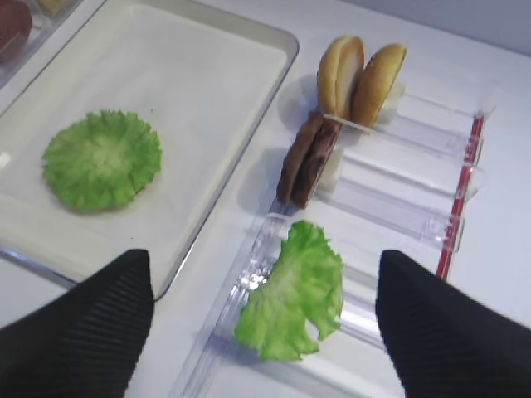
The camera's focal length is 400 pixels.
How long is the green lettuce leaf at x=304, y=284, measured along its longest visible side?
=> 9.1 cm
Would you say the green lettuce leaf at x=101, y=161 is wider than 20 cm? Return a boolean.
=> false
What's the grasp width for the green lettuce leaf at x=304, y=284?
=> 6.4 cm
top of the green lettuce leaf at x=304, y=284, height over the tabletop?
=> 9.0 cm
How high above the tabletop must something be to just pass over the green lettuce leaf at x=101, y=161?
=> 2.1 cm
